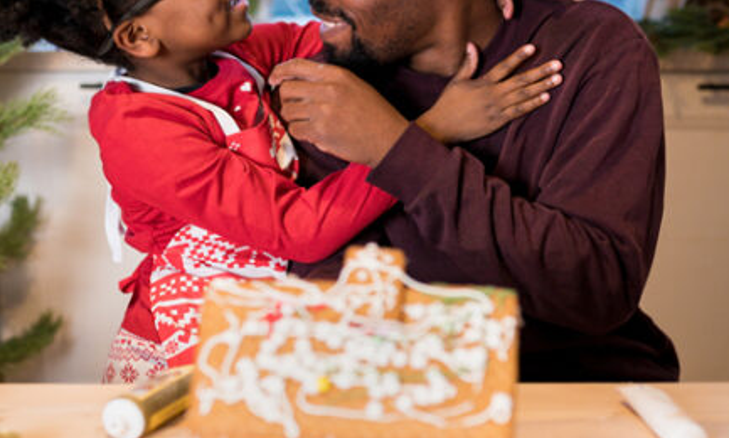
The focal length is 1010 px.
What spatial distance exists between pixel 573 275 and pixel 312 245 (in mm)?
329

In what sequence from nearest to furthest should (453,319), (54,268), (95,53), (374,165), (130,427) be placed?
(453,319) → (130,427) → (374,165) → (95,53) → (54,268)

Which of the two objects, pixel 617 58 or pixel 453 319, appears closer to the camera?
pixel 453 319

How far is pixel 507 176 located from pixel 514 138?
0.16ft

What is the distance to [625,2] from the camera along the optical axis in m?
2.95

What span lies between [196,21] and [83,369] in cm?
156

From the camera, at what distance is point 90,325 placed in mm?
2647

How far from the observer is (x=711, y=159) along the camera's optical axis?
103 inches

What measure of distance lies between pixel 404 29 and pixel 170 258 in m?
0.46

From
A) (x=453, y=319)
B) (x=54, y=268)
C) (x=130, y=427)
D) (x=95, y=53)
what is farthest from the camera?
(x=54, y=268)

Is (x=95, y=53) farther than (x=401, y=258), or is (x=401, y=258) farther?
(x=95, y=53)

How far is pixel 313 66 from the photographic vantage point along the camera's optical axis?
133cm

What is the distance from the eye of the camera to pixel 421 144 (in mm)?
1202

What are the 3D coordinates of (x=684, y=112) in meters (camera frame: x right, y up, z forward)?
(0.79, 0.27, 2.56)

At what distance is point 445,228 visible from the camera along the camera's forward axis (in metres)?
1.20

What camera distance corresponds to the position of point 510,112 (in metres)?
1.28

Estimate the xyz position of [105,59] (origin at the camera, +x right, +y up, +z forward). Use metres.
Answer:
(-0.39, 0.24, 1.50)

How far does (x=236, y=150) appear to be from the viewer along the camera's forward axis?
1.40 m

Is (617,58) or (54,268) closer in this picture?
(617,58)

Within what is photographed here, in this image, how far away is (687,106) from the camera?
101 inches

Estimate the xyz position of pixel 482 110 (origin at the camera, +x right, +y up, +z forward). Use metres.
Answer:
(0.15, 0.14, 1.27)

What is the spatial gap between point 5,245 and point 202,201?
1286 millimetres

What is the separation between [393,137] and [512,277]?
0.73 ft
